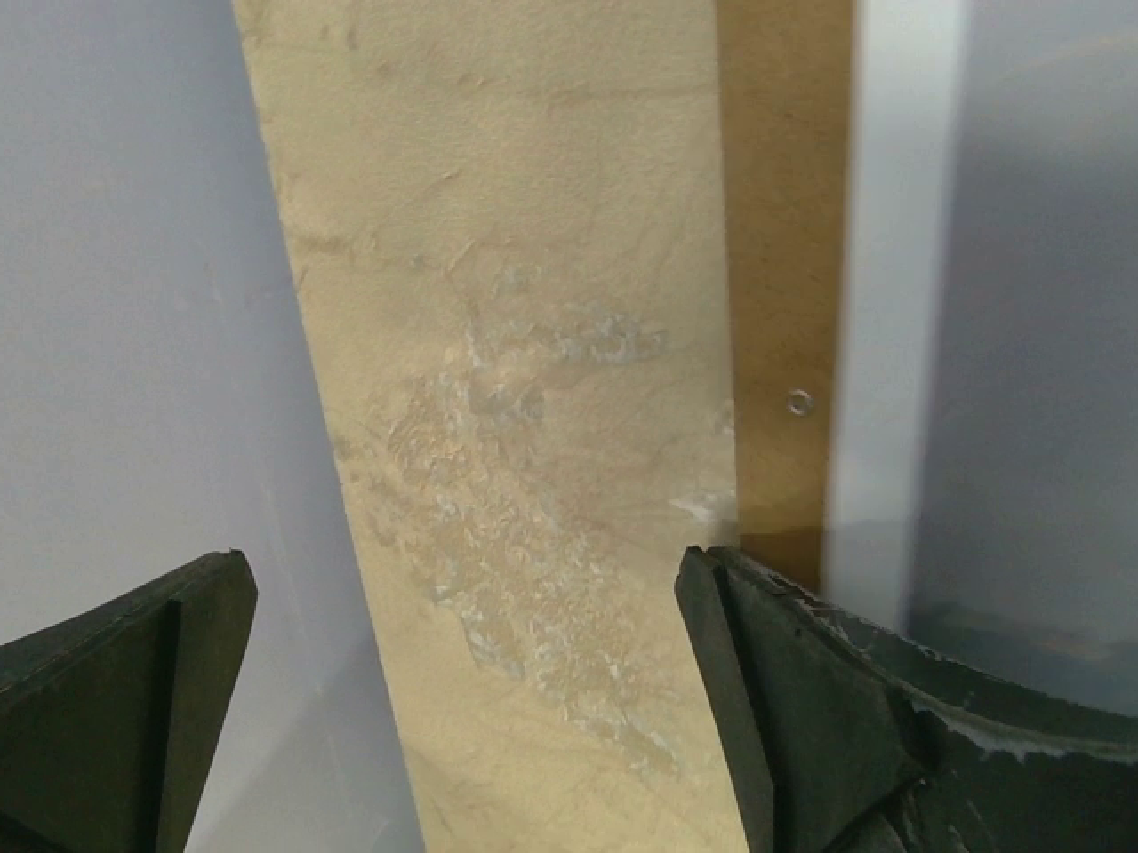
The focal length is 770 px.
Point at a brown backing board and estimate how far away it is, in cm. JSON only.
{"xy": [786, 36], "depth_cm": 11.0}
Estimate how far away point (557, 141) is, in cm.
14.5
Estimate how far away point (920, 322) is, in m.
0.11
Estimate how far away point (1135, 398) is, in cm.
9.7
